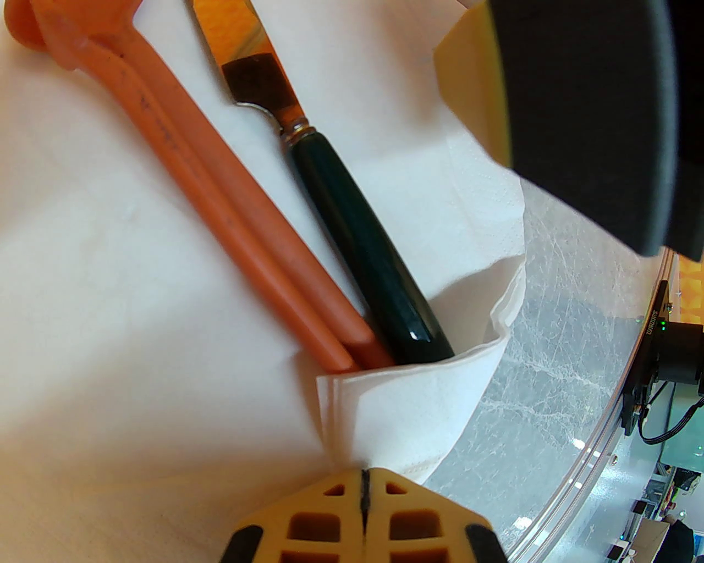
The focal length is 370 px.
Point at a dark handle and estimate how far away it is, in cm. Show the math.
Position in the image: (404, 317)
Opposite edges: (346, 263), (390, 240)
Apparent size = √((390 − 346)² + (263 − 240)²) = 50 px
Physical size ≈ 1.2 cm
Distance = focal length × physical size / apparent size = 370 × 1.2 / 50 = 8.9 cm
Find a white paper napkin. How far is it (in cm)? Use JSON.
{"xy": [160, 407], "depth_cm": 6.5}
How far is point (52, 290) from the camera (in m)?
0.052
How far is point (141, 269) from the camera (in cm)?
6.2
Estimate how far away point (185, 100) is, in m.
0.060
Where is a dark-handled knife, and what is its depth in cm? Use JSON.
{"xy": [243, 51], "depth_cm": 6.7}
